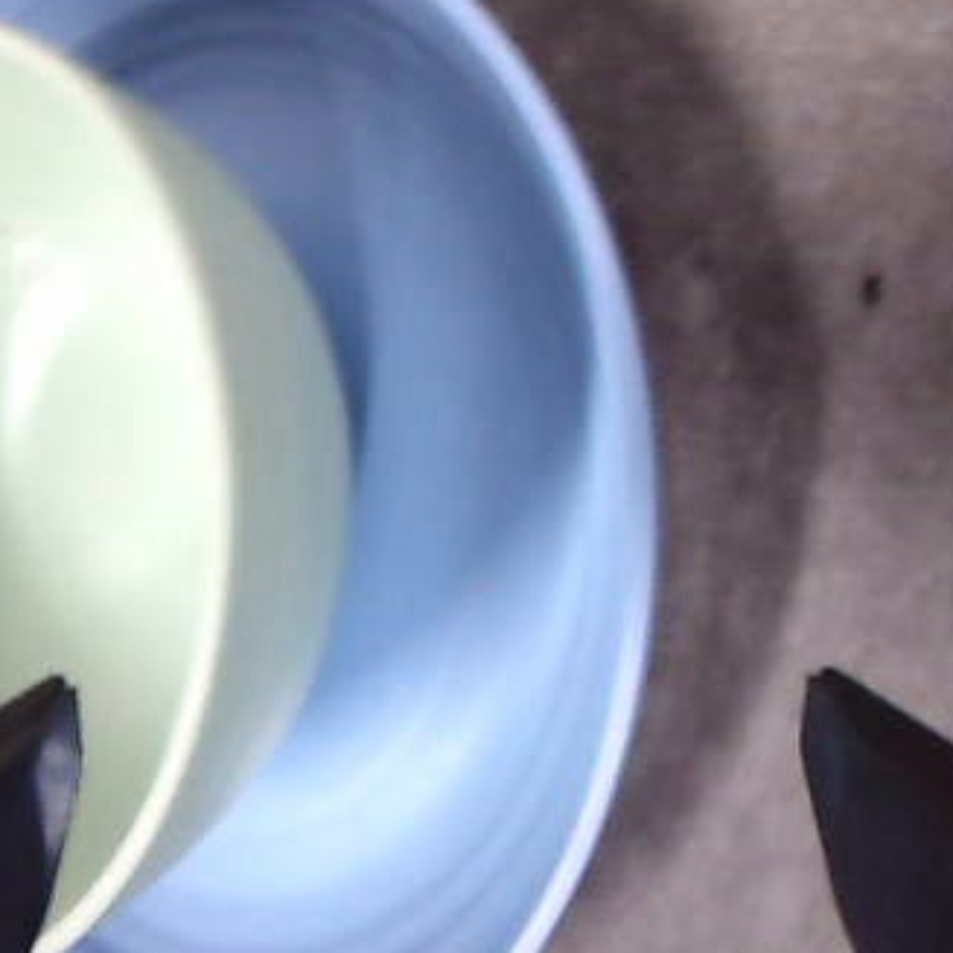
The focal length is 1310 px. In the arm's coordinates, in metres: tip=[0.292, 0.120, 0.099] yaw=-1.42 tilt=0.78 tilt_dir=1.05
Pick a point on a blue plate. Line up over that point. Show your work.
Blue plate: at (578, 578)
Spot straight below the gripper: (759, 657)
Gap right in the picture: about -0.022 m
Gap up in the picture: about 0.010 m
Picture right, in the arm's axes = (cos(yaw), sin(yaw)) = (cos(-1.42), sin(-1.42)) = (0.150, -0.989)
Picture up, in the arm's axes = (-sin(yaw), cos(yaw)) = (0.989, 0.150)
Move = gap right * picture right + gap up * picture up = -0.022 * (0.150, -0.989) + 0.010 * (0.989, 0.150) = (0.007, 0.023) m
New position = tip + move = (0.292, 0.120) + (0.007, 0.023) = (0.299, 0.143) m
Length of the move = sqrt(0.007^2 + 0.023^2) = 0.024 m
Lined up before moving (within 0.02 m)? 0.024 >= 0.02, so no
